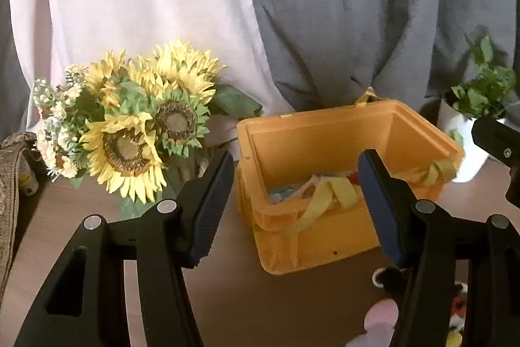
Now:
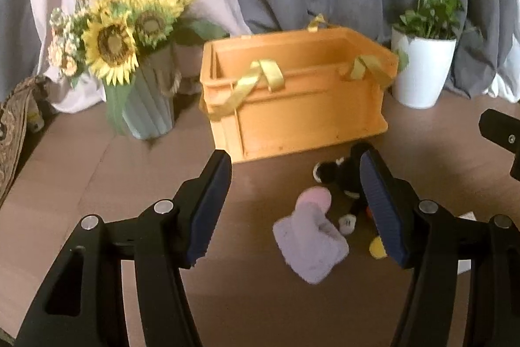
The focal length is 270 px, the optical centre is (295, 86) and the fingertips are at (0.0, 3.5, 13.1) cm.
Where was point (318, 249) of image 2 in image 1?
out of view
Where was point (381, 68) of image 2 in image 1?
[452, 168]
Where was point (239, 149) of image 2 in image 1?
[293, 259]
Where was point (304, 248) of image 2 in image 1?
out of view
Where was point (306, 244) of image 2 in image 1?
out of view
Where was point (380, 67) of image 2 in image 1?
[452, 168]
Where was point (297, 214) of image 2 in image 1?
[368, 336]
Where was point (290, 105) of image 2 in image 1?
[352, 215]
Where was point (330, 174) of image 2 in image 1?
[393, 280]
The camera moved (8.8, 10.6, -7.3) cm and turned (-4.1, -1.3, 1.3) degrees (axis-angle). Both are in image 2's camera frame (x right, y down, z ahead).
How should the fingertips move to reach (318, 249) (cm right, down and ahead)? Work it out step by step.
In image 1: out of view, so can't triangulate
Depth ≈ 21.4 cm
Right of the camera ≈ 2.0 cm
Down from the camera ≈ 15.0 cm
Offset = (right, down, depth) - fingertips = (2.0, 15.0, 21.4) - (0.0, 3.5, 13.1) = (2.0, 11.5, 8.3) cm
Between the fingers? no
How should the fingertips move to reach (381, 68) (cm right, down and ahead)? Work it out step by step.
In image 1: (452, 168)
Lens distortion: too large to triangulate
Depth ≈ 36.2 cm
Right of the camera ≈ 12.0 cm
Down from the camera ≈ -2.5 cm
Offset = (right, down, depth) - fingertips = (12.0, -2.5, 36.2) - (0.0, 3.5, 13.1) = (12.0, -6.0, 23.1) cm
Between the fingers? no
